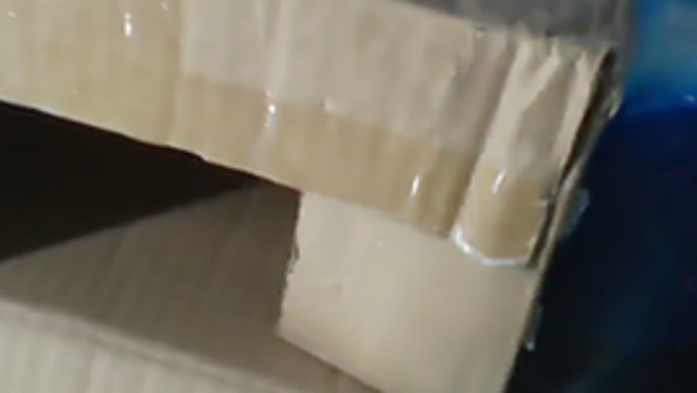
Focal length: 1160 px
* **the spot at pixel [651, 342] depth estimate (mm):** 431
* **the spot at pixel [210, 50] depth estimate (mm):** 228
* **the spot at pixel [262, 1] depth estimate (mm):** 217
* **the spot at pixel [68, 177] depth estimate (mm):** 317
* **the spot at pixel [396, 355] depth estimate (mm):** 272
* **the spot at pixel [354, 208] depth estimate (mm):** 257
